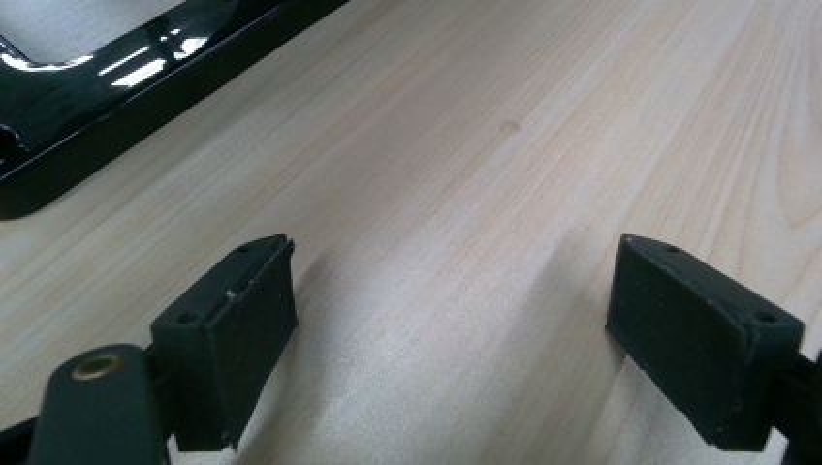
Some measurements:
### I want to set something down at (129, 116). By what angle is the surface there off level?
Approx. 81 degrees

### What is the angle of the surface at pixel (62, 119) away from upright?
Approx. 78 degrees

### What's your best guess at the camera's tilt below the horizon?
Approx. 61 degrees

